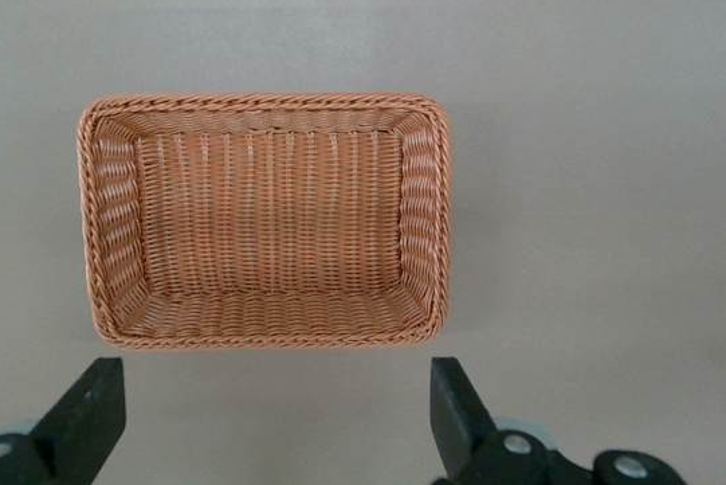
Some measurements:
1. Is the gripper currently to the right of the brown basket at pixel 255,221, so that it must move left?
yes
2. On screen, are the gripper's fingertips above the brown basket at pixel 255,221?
no
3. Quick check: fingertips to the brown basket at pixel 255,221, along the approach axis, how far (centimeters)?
37.9
